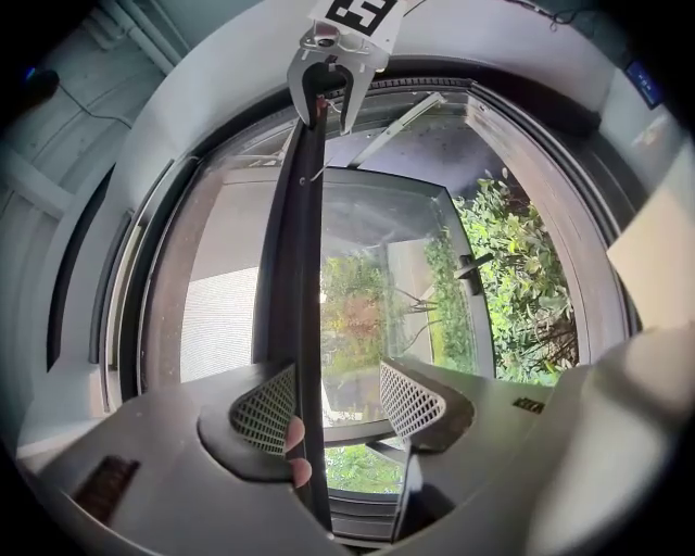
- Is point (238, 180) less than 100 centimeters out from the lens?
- Yes.
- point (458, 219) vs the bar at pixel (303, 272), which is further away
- Point (458, 219).
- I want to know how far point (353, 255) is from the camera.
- Around 41.1 centimeters.
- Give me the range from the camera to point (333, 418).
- Maybe 26.9 centimeters.
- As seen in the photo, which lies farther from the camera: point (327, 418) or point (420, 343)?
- Point (420, 343), by depth.
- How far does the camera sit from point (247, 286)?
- 33.5 centimeters.
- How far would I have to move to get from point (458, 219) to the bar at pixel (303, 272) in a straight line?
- Just about 54.5 centimeters.
